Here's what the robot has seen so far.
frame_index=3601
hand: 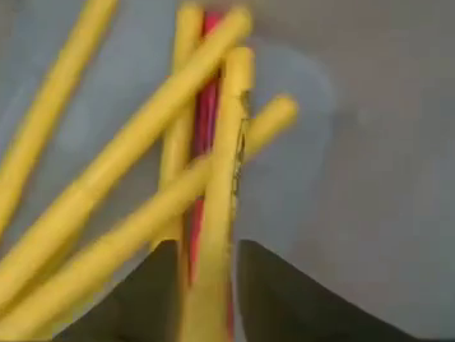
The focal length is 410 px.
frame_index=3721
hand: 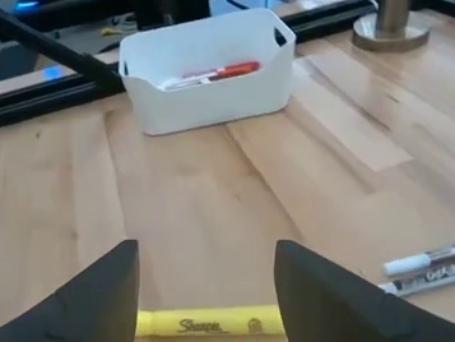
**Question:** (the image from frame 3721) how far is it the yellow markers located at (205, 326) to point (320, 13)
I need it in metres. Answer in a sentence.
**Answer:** Going straight from the yellow markers located at (205, 326) to point (320, 13) covers 0.567 m.

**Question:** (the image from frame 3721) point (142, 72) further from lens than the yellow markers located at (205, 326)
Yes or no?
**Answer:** yes

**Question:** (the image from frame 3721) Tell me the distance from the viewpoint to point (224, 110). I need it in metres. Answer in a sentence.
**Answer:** Looking through the camera, point (224, 110) is about 0.477 m away.

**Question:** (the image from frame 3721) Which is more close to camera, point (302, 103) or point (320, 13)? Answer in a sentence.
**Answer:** Looking at point (302, 103) and point (320, 13), what sits nearer the lens is point (302, 103).

